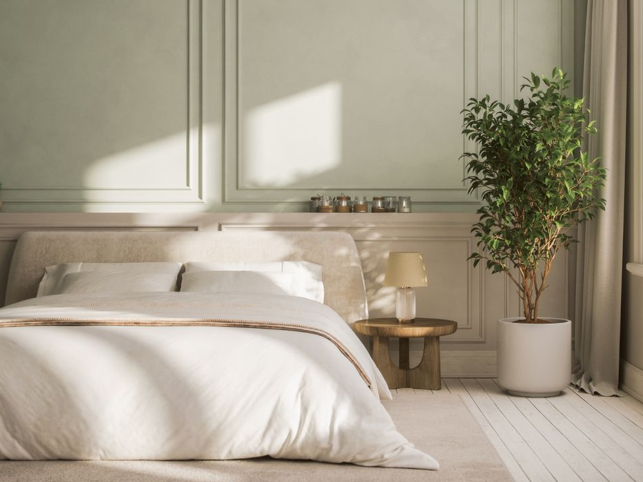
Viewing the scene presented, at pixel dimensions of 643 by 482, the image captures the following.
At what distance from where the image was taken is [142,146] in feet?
16.8

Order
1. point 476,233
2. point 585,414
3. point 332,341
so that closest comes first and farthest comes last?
point 332,341, point 585,414, point 476,233

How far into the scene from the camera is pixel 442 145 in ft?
16.7

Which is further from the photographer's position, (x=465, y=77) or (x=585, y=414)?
(x=465, y=77)

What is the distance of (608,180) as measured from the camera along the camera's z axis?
443 centimetres

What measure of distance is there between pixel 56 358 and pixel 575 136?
11.3 feet

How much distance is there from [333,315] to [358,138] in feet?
5.32

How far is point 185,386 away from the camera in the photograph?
2652mm

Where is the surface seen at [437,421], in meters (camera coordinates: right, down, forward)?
(0.59, 0.92, 3.72)

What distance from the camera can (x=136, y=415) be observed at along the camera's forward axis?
8.52 feet

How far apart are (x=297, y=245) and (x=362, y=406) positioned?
2299 mm

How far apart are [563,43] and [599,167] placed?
42.2 inches

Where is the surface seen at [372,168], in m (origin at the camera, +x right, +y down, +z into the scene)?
(0.35, -0.51, 5.10)

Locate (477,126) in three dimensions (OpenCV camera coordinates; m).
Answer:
(0.93, -0.68, 4.36)

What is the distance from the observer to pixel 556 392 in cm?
436

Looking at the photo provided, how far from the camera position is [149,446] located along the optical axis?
257 cm

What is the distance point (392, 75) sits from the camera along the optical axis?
5078 millimetres

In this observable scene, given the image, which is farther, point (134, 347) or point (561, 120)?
point (561, 120)

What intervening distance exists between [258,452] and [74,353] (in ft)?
2.57

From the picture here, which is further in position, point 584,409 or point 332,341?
point 584,409

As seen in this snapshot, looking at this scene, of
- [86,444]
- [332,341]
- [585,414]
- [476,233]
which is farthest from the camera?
[476,233]

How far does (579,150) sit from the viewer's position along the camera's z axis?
4810 millimetres

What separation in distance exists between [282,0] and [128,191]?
170 cm
